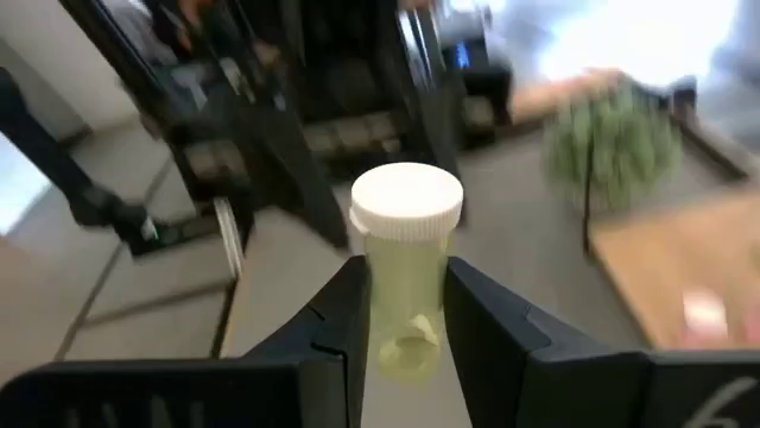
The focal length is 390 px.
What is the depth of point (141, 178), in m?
2.920
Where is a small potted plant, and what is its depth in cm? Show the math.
Position in the image: (615, 119)
Opposite edges: (565, 106), (652, 188)
Apparent span = sqrt((652 - 565)^2 + (188 - 106)^2) = 120 px
Actual span ≈ 15.0 cm
Distance = focal length * actual span / apparent span = 390 * 15.0 / 120 = 48.8 cm
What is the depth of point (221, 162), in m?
0.197
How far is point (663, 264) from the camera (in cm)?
39.8
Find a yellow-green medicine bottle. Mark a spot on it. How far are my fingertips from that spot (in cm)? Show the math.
Where the fingertips would meet: at (412, 280), depth ≈ 10.9 cm
Yellow-green medicine bottle: at (407, 195), depth ≈ 8.9 cm
Forward = object depth - fingertip depth = 8.9 - 10.9 = -2.0 cm
Right of the fingertips ≈ -0.3 cm
Down from the fingertips ≈ -2.3 cm
Total distance = sqrt(forward^2 + right^2 + down^2) = sqrt((-2.0)^2 + (-0.3)^2 + (-2.3)^2) = 3.1 cm
